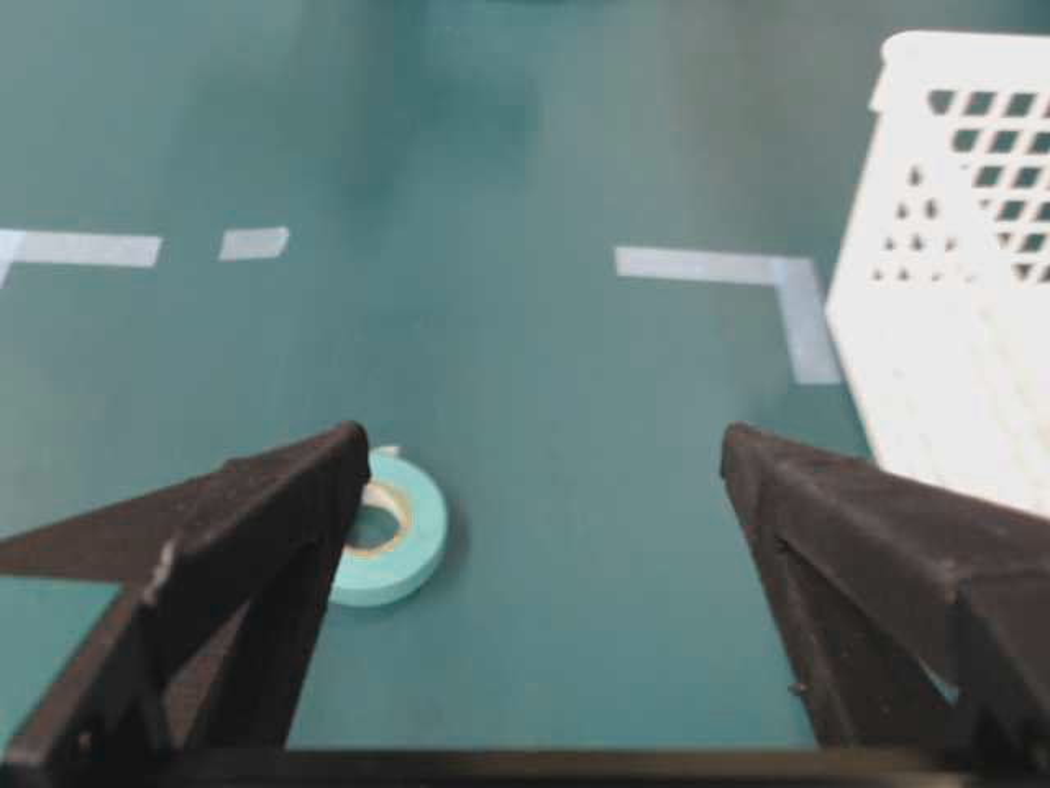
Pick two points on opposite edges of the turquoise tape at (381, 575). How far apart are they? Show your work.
Real size ≈ 4.9 cm
Edges: (377, 605), (416, 468)
Size in pixels = √((416 − 377)² + (605 − 468)²) = 142 px
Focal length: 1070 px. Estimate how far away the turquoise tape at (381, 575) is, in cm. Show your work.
Distance from the camera = focal length × real size ÷ size in pixels = 1070 × 4.9 ÷ 142 = 36.9 cm
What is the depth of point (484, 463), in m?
0.39
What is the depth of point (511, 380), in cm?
41.4
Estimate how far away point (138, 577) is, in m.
0.09
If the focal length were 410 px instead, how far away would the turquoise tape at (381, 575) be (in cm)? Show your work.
Distance from the camera = focal length × real size ÷ size in pixels = 410 × 4.9 ÷ 142 = 14.1 cm
